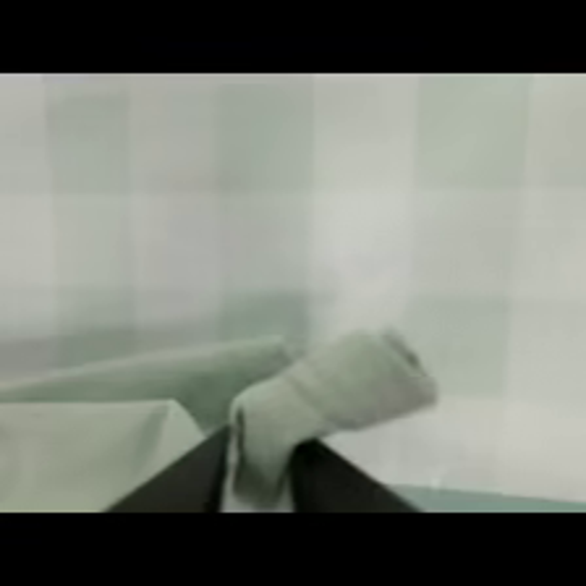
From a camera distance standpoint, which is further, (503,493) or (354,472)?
(503,493)

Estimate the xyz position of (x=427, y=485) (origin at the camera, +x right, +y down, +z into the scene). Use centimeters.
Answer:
(7.3, 6.7, 25.3)

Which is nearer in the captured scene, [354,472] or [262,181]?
[354,472]

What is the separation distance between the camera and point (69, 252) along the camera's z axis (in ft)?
0.90

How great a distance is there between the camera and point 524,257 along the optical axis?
0.746 feet

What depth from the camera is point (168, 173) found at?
0.837ft

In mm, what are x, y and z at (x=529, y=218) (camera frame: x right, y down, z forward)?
(103, -40, 224)

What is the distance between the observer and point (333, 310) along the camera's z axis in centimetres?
24.9

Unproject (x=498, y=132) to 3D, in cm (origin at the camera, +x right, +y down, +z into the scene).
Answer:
(9.0, -7.2, 22.3)

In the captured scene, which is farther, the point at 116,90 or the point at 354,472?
the point at 116,90

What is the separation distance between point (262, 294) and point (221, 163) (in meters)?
0.06

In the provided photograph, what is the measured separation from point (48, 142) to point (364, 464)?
198 millimetres

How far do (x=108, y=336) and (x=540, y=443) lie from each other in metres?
0.19

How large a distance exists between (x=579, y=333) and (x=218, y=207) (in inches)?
5.91

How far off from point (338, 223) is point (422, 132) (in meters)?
0.05

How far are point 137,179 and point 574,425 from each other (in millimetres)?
204

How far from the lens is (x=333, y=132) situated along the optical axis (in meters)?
0.24

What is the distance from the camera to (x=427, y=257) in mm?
236

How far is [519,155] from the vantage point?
22.3 cm

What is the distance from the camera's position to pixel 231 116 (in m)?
0.25

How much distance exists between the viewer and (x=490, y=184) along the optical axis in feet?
0.74
